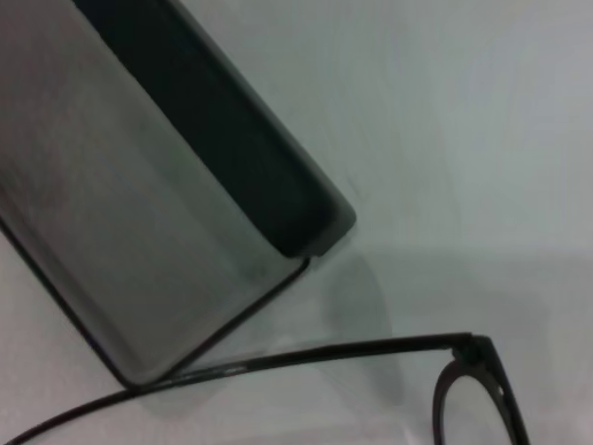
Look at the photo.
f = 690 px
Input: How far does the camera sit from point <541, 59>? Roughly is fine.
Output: 29 cm.
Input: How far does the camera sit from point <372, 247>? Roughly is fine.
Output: 25 cm.
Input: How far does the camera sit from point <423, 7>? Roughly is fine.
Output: 28 cm.
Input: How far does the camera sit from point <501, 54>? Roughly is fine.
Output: 29 cm.
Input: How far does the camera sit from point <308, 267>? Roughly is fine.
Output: 25 cm.
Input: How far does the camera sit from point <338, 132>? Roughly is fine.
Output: 26 cm.
